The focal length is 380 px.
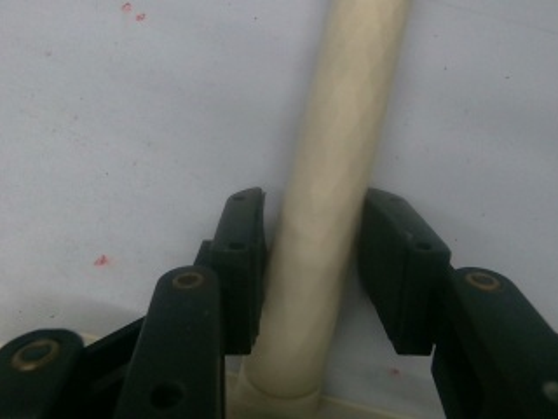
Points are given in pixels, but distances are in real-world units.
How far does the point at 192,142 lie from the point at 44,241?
52 mm

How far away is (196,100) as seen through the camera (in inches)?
4.75

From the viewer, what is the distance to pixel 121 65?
123 millimetres

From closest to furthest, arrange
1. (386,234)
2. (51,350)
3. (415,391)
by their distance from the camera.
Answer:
(51,350), (386,234), (415,391)

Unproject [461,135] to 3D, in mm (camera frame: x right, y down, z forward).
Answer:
(58, -23, 119)

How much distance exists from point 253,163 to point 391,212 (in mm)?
49

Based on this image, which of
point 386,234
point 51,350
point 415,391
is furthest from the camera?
point 415,391

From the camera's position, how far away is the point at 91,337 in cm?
10.6

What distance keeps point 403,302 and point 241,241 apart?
0.112ft

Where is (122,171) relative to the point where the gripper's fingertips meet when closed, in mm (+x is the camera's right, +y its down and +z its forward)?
(-57, -18, 4)

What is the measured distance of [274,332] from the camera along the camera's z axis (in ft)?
0.274

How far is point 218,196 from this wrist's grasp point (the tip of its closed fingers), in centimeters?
3.0

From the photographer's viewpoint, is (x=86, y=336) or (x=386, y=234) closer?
(x=386, y=234)

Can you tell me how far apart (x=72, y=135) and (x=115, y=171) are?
19 millimetres

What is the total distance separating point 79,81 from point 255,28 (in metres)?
0.060

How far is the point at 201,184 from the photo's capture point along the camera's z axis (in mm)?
115

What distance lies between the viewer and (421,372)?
10.6 cm

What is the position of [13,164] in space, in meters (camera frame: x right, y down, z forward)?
(-0.081, -0.014, 0.116)

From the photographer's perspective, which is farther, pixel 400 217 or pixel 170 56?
pixel 170 56

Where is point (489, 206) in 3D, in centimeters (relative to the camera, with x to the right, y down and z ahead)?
(6.4, -0.1, 11.5)

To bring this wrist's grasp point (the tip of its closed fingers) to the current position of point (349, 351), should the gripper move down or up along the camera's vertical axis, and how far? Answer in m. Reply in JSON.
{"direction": "down", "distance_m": 0.034}

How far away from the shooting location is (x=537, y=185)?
11.6cm

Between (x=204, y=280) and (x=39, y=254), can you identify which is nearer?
(x=204, y=280)

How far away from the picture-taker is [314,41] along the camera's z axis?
0.125 meters

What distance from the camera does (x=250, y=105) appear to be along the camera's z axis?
0.395ft

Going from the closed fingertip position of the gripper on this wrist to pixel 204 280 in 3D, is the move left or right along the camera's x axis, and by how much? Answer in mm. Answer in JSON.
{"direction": "left", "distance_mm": 23}

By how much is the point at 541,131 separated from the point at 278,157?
0.085 meters
